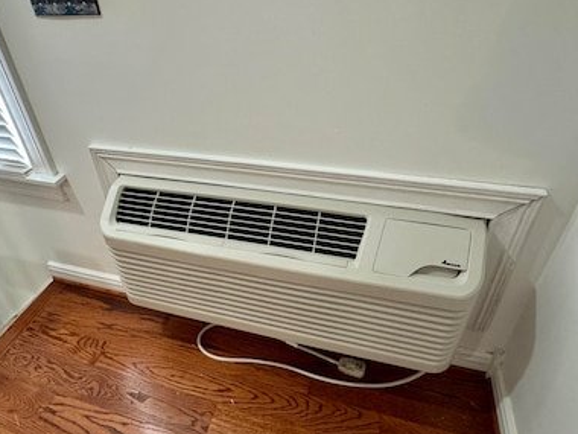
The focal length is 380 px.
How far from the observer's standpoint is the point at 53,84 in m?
1.06

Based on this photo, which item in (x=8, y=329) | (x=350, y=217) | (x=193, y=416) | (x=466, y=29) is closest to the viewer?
(x=466, y=29)

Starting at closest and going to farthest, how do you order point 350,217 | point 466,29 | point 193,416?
point 466,29 < point 350,217 < point 193,416

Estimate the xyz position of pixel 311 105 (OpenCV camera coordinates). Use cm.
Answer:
(5, -27, 93)

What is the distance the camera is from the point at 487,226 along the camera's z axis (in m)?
1.00

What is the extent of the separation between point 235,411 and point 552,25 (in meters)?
1.25

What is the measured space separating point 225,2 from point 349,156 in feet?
1.50

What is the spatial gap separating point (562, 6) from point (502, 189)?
0.37 meters

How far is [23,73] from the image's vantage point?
106 cm

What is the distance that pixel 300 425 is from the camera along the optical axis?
46.8 inches

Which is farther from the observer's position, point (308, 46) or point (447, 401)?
point (447, 401)

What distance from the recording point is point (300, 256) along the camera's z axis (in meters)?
0.99

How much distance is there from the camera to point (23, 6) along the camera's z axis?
3.07ft

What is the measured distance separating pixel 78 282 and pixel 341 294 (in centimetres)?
125

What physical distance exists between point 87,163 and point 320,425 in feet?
3.68

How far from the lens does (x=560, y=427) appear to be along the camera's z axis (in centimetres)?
89

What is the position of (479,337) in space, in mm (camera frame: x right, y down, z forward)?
(573, 366, 1253)

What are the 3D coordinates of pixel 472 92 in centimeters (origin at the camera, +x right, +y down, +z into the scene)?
(37, -26, 84)

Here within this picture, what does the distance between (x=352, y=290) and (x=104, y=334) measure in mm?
1044

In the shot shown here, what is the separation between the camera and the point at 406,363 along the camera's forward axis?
108 centimetres

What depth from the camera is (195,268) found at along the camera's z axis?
109 centimetres

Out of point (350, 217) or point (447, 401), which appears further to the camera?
point (447, 401)
